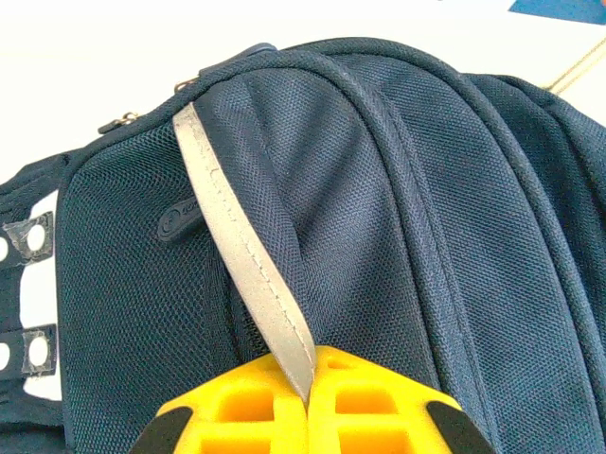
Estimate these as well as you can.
<question>what depth is pixel (466,315) at
A rough figure will do.</question>
<answer>10 cm</answer>
<question>I want to know how far pixel (147,192) is from pixel (466,315). A rough figure will do.</question>
<answer>9 cm</answer>
<question>Tell me how far it is between pixel (472,361) and pixel (168,25). A rough figure will do.</question>
<answer>53 cm</answer>
<question>Assess if pixel (478,54) is at a larger distance from the camera than pixel (472,361). True or false?</question>
<answer>true</answer>
<question>Depth estimate for pixel (147,192), please. A rough figure will do.</question>
<answer>10 cm</answer>
<question>From pixel (556,30), how far is pixel (99,258)? A rough figure will do.</question>
<answer>83 cm</answer>
<question>Tell me: pixel (99,258) or pixel (168,25), which is nearer the camera?</question>
<answer>pixel (99,258)</answer>
<question>What's the range from the camera to pixel (556,30)? A rough figure will do.</question>
<answer>66 cm</answer>
